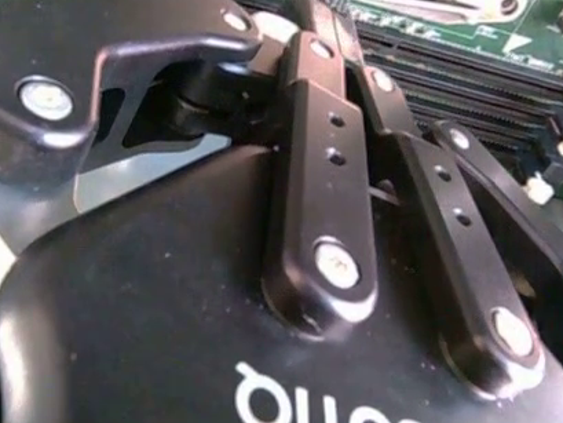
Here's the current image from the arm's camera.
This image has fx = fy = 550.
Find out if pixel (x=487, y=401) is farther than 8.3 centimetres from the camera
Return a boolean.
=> false
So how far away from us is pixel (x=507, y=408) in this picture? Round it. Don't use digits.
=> seven centimetres
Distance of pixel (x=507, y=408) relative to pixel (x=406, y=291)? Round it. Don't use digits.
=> two centimetres
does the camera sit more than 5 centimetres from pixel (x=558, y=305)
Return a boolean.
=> true
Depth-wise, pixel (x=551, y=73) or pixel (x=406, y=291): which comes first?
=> pixel (x=406, y=291)
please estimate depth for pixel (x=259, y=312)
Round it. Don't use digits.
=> six centimetres
